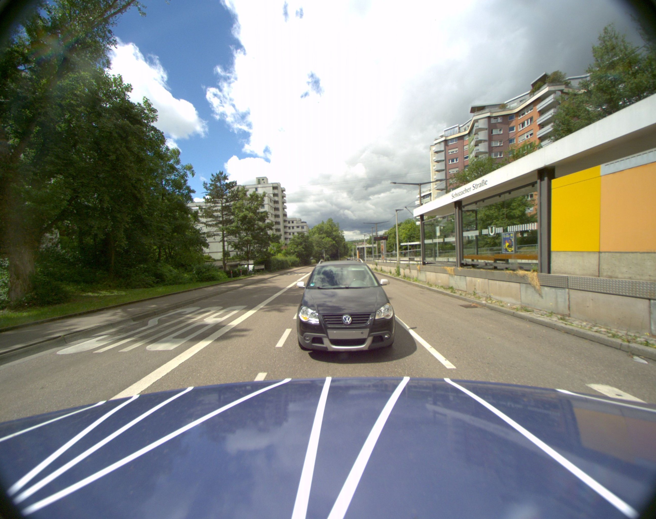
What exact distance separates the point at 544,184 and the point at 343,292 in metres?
5.12

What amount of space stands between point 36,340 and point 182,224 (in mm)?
17285

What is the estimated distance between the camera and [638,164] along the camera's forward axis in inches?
142

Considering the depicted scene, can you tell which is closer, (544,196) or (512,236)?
(544,196)

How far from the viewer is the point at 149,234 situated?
15.2 m

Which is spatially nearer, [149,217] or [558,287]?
[558,287]

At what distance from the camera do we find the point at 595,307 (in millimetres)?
4204

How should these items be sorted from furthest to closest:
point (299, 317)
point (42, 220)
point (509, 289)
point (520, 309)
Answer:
point (42, 220) > point (509, 289) > point (520, 309) > point (299, 317)

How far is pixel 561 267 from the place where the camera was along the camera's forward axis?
16.0 feet

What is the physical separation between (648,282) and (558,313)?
1.64 metres

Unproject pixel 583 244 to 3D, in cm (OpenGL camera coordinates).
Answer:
(489, 35, -444)

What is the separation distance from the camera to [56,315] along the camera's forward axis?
6894 millimetres

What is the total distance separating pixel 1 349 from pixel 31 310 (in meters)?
5.07

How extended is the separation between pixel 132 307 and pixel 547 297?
1265cm

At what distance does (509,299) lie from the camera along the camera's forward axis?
6345mm

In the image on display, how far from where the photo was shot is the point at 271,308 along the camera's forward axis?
808 centimetres

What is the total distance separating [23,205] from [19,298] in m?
3.26

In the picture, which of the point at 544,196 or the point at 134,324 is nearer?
the point at 544,196

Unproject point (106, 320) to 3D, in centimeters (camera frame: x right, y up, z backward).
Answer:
(-650, -169, -672)

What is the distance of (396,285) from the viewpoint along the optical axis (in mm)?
13113

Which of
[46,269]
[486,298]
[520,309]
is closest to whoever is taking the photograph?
[520,309]

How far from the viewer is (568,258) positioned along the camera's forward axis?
15.5ft

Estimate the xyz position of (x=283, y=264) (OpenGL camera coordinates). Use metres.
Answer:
(-6.92, -0.35, -34.64)
